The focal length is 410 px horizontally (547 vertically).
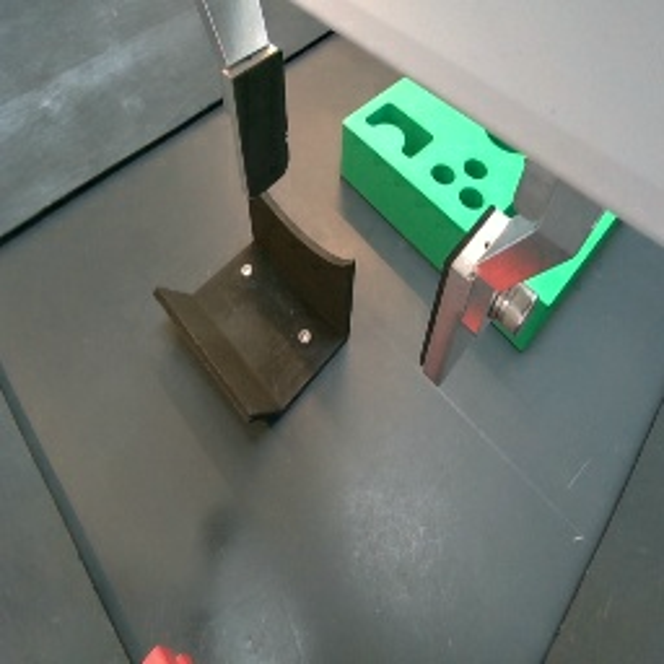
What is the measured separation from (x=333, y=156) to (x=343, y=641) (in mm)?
355

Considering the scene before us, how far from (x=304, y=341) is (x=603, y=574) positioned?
0.775ft

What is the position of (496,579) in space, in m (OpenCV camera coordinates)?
(0.114, 0.124, 0.267)

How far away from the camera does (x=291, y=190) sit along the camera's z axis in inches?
16.86

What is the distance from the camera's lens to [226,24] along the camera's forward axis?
131mm

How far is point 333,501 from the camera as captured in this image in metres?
0.29

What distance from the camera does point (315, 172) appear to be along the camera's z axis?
0.44 meters

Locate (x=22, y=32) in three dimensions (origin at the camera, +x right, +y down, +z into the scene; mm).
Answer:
(-295, -220, 393)

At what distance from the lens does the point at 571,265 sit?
321 millimetres

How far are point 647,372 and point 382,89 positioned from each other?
36.8 cm

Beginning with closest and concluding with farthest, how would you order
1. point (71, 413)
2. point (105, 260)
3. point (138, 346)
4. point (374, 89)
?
point (71, 413) → point (138, 346) → point (105, 260) → point (374, 89)

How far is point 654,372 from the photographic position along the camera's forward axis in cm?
33.7

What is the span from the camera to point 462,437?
31.1 cm

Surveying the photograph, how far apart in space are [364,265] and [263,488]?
18.1 cm

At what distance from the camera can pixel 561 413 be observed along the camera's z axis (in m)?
0.32

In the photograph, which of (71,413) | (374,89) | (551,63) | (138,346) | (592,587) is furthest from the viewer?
(374,89)

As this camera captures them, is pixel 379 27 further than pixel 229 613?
No

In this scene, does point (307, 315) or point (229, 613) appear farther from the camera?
point (307, 315)

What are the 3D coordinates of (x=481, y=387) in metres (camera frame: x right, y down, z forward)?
(0.128, 0.034, 0.329)

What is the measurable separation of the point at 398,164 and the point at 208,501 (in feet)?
0.88

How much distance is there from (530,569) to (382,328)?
6.79 inches

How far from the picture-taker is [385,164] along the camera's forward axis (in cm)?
37.8

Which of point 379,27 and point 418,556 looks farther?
point 418,556
